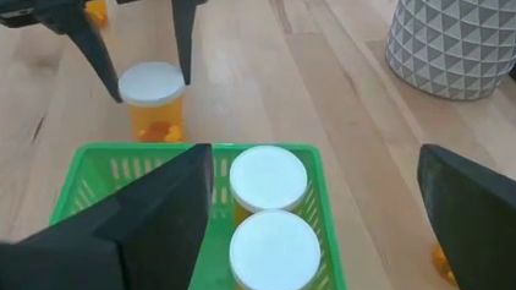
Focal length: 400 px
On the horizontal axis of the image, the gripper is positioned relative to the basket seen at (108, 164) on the right.
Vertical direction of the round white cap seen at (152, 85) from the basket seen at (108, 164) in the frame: up
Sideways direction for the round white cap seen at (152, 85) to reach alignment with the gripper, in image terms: right.
